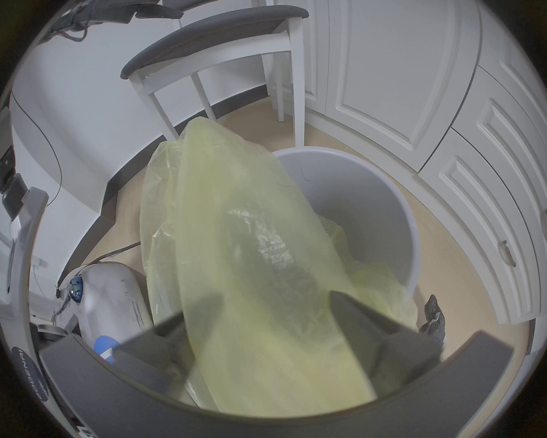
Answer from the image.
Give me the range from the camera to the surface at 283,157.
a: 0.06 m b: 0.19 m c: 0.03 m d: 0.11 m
b
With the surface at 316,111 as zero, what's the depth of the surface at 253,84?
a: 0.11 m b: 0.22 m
b
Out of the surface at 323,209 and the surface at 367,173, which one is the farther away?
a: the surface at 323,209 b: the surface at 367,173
a
